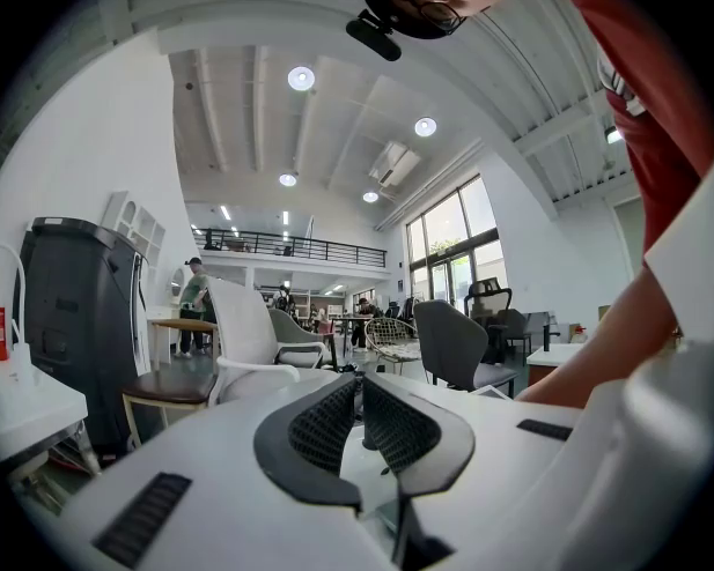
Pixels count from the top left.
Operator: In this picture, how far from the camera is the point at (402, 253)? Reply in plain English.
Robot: Depth: 555 centimeters.
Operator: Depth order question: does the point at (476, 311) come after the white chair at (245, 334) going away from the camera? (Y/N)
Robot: Y
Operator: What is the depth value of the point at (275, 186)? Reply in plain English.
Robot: Maybe 464 centimeters.
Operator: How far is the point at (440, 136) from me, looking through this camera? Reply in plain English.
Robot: I'd say 319 centimeters.
